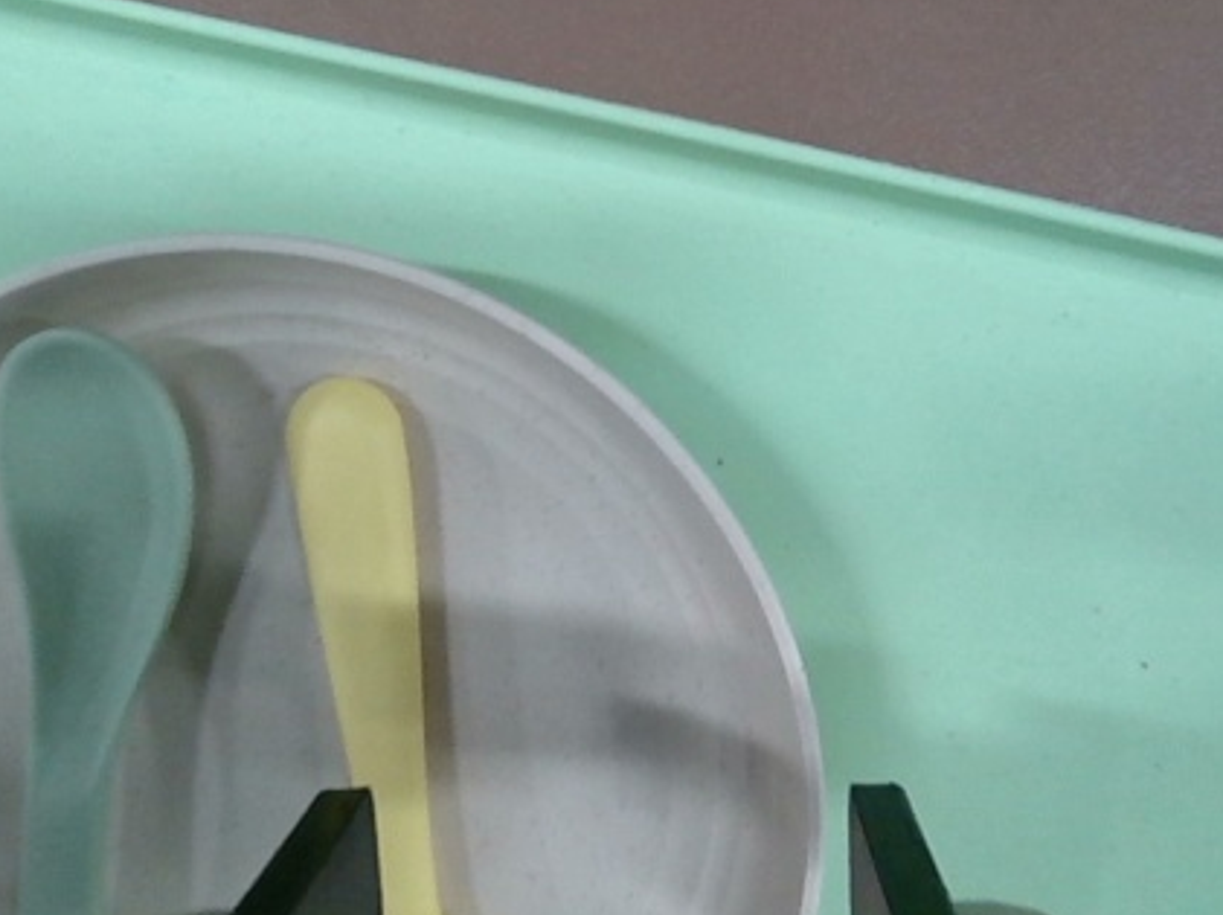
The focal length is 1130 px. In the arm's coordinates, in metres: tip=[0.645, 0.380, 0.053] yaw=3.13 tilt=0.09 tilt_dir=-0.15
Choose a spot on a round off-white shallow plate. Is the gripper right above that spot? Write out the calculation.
Round off-white shallow plate: pixel (626, 759)
Going straight down, the gripper lands at: (650, 712)
Gap right in the picture ≈ -0.005 m
Gap up in the picture ≈ -0.009 m
Picture right, in the arm's axes = (cos(yaw), sin(yaw)) = (cos(3.13), sin(3.13)) = (-1.000, 0.012)
Picture up, in the arm's axes = (-sin(yaw), cos(yaw)) = (-0.012, -1.000)
Move = gap right × picture right + gap up × picture up = -0.005 × (-1.000, 0.012) + (-0.009) × (-0.012, -1.000) = (0.005, 0.009) m
Target = tip + move = (0.645, 0.380) + (0.005, 0.009) = (0.650, 0.389) m
Length of the move = √(0.005² + 0.009²) = 0.010 m
Lined up (within 0.02 m)? 0.010 < 0.02, so yes
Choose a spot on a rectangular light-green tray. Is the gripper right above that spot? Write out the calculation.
Rectangular light-green tray: pixel (1186, 550)
Going straight down, the gripper lands at: (650, 712)
Gap right in the picture ≈ 0.100 m
Gap up in the picture ≈ 0.031 m
Picture right, in the arm's axes = (cos(yaw), sin(yaw)) = (cos(3.13), sin(3.13)) = (-1.000, 0.012)
Picture up, in the arm's axes = (-sin(yaw), cos(yaw)) = (-0.012, -1.000)
Move = gap right × picture right + gap up × picture up = 0.100 × (-1.000, 0.012) + 0.031 × (-0.012, -1.000) = (-0.100, -0.030) m
Target = tip + move = (0.645, 0.380) + (-0.100, -0.030) = (0.545, 0.350) m
Length of the move = √((-0.100)² + (-0.030)²) = 0.104 m
Lined up (within 0.02 m)? 0.104 ≥ 0.02, so no
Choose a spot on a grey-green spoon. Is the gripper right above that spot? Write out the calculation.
Grey-green spoon: pixel (88, 448)
Going straight down, the gripper lands at: (650, 712)
Gap right in the picture ≈ -0.097 m
Gap up in the picture ≈ 0.053 m
Picture right, in the arm's axes = (cos(yaw), sin(yaw)) = (cos(3.13), sin(3.13)) = (-1.000, 0.012)
Picture up, in the arm's axes = (-sin(yaw), cos(yaw)) = (-0.012, -1.000)
Move = gap right × picture right + gap up × picture up = -0.097 × (-1.000, 0.012) + 0.053 × (-0.012, -1.000) = (0.096, -0.054) m
Target = tip + move = (0.645, 0.380) + (0.096, -0.054) = (0.741, 0.326) m
Length of the move = √(0.096² + (-0.054)²) = 0.110 m
Lined up (within 0.02 m)? 0.110 ≥ 0.02, so no
